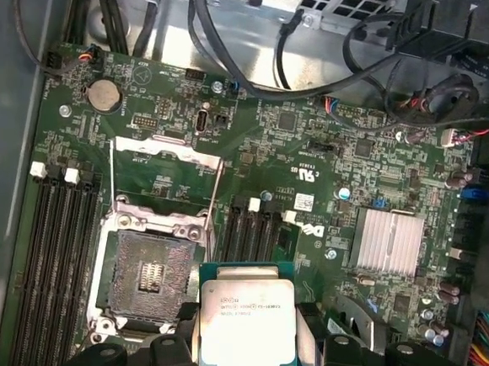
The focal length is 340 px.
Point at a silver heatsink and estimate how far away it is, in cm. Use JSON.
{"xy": [389, 243], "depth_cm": 23.0}
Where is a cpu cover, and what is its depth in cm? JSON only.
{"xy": [166, 145], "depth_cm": 22.5}
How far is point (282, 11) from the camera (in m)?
0.150
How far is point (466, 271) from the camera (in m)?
0.238
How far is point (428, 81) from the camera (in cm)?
24.2
